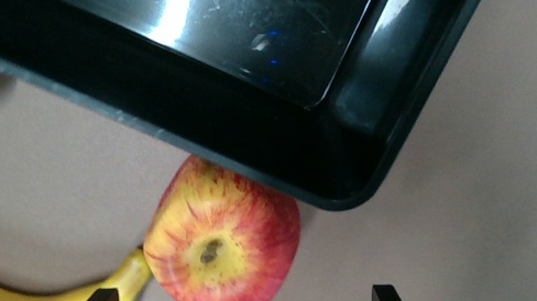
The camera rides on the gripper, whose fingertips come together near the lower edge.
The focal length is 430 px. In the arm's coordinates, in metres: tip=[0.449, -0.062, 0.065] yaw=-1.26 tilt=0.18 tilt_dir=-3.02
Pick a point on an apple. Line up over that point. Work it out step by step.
Apple: at (221, 240)
Spot straight below the gripper: (251, 278)
Offset right in the picture ≈ -0.013 m
Offset up in the picture ≈ 0.017 m
Picture right, in the arm's axes = (cos(yaw), sin(yaw)) = (cos(-1.26), sin(-1.26)) = (0.306, -0.952)
Picture up, in the arm's axes = (-sin(yaw), cos(yaw)) = (0.952, 0.306)
Move = offset right * picture right + offset up * picture up = -0.013 * (0.306, -0.952) + 0.017 * (0.952, 0.306) = (0.012, 0.018) m
Target = tip + move = (0.449, -0.062) + (0.012, 0.018) = (0.461, -0.044) m
Distance to move = sqrt(0.012^2 + 0.018^2) = 0.022 m
Lined up already (within 0.02 m)? 0.022 >= 0.02, so no
